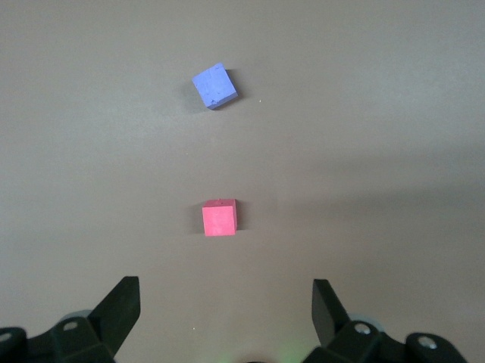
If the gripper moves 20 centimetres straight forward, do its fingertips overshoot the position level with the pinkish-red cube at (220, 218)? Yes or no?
no
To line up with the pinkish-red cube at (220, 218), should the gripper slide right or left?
left
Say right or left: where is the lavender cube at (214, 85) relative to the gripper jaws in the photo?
left
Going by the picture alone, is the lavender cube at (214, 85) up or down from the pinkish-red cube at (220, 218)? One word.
up
